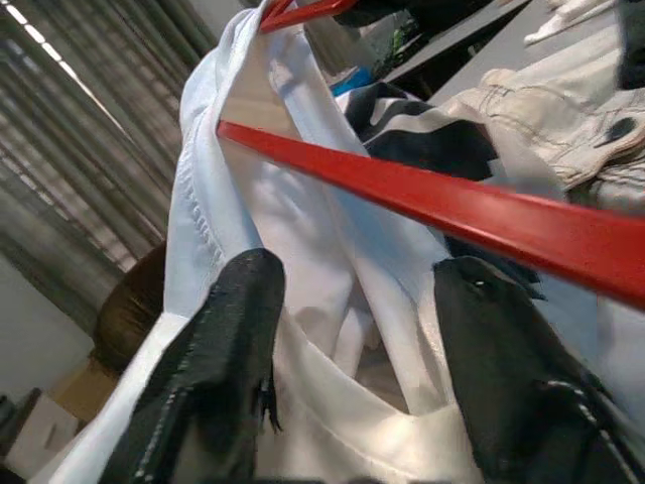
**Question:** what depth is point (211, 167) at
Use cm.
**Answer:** I'd say 14.1 centimeters.

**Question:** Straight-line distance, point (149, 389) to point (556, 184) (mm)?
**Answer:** Just about 206 millimeters.

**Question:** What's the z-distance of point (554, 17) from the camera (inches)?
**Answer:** I'd estimate 23.7 inches.

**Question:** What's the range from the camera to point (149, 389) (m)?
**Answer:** Point (149, 389) sits about 0.063 meters away.

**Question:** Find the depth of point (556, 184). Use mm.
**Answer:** I'd estimate 199 millimeters.

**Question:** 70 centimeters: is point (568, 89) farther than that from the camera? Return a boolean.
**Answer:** False

